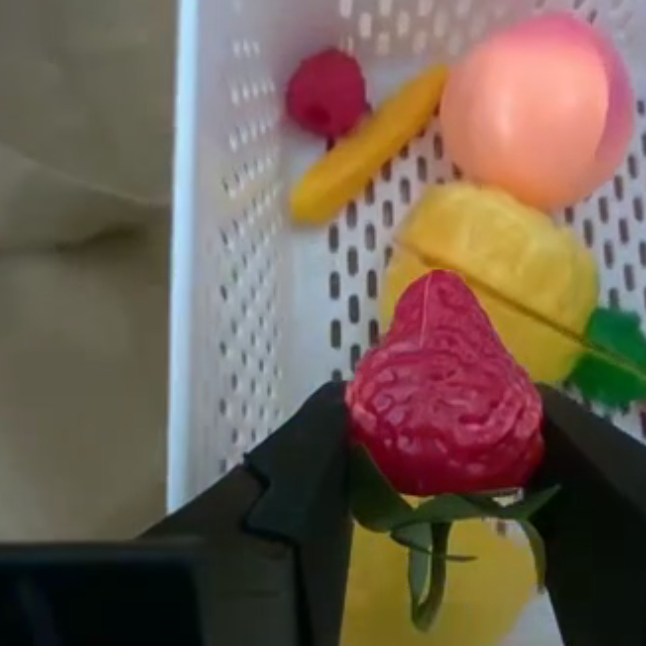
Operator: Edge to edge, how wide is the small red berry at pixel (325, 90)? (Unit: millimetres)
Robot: 25 millimetres
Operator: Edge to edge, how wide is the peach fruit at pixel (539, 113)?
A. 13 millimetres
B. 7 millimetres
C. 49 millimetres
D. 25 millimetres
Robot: C
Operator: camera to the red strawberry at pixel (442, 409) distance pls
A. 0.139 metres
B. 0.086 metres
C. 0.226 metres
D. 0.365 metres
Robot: B
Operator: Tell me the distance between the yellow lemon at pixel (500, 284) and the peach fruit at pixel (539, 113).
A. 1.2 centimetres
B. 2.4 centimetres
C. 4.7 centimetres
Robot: C
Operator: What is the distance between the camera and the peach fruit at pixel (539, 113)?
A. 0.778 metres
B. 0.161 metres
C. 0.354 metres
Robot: B
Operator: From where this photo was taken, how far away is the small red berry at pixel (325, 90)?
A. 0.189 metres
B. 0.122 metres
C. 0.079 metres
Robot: A
